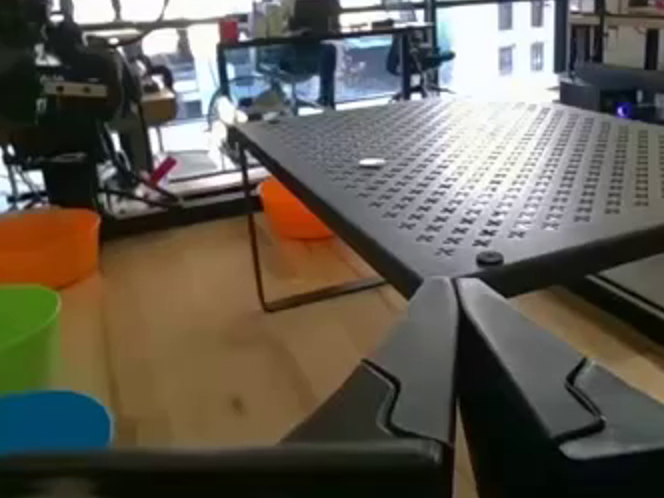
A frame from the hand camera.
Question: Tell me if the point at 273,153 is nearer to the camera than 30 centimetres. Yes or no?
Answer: No.

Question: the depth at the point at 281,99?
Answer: Looks like 388.5 centimetres.

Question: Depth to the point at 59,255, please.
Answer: It's 61.6 centimetres away.

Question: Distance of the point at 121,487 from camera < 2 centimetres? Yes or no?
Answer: No.

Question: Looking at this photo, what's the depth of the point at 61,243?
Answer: The point at 61,243 sits about 61.6 centimetres away.

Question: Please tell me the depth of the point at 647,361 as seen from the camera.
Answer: 42.3 centimetres from the camera.

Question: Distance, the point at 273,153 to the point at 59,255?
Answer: It's about 30.4 centimetres.

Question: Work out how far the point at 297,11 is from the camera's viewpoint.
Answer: Roughly 389.7 centimetres from the viewpoint.

